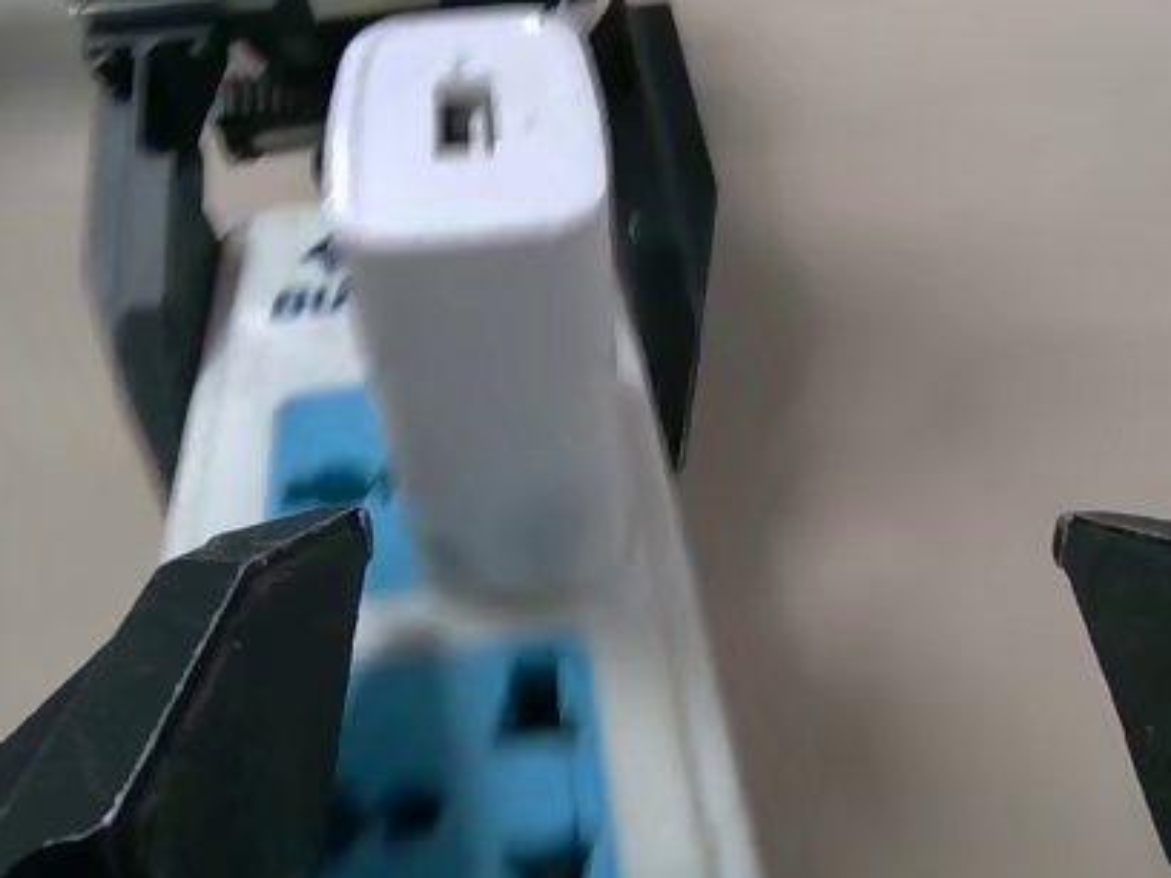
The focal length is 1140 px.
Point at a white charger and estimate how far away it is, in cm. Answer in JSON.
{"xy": [463, 167], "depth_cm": 10.2}
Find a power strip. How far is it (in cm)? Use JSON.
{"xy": [541, 816], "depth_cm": 10.4}
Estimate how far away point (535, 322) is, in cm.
10.2
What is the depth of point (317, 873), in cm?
8.6
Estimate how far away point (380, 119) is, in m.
0.107
